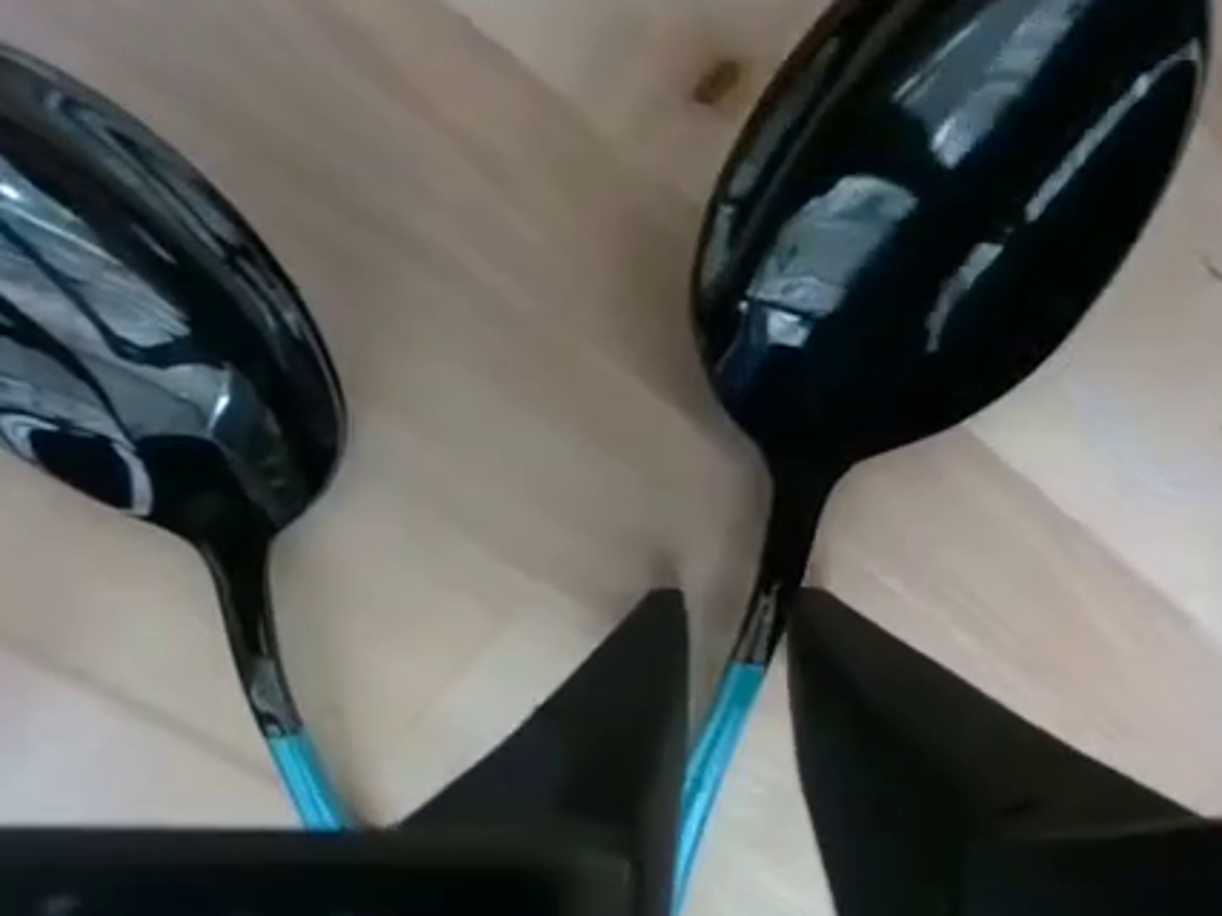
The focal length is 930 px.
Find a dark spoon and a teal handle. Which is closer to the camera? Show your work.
Dark spoon: at (78, 287), depth ≈ 6.7 cm
Teal handle: at (319, 802), depth ≈ 11.1 cm
Depths: 6.7 < 11.1
Answer: dark spoon
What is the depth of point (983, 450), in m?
0.091
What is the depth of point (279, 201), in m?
0.078
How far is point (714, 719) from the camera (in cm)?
10.6
